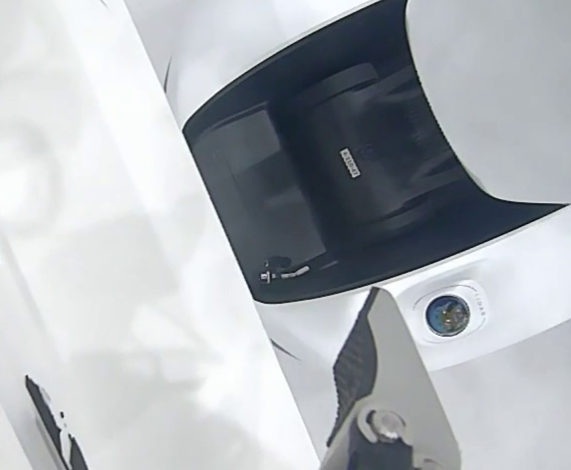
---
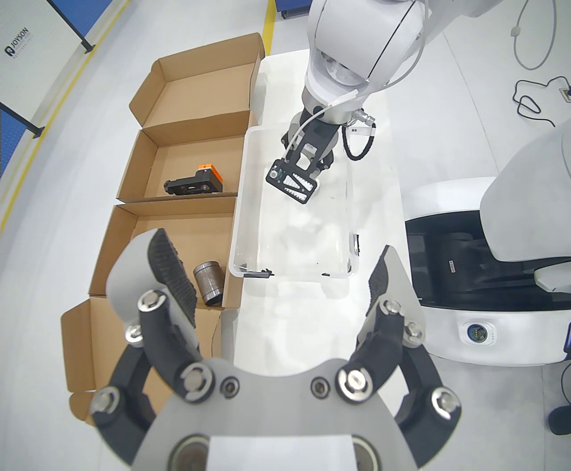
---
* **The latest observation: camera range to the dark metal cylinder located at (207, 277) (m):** 0.393
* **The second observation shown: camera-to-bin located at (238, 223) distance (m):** 0.364
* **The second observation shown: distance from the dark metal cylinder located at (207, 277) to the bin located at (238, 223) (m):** 0.119
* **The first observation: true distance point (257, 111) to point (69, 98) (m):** 0.464
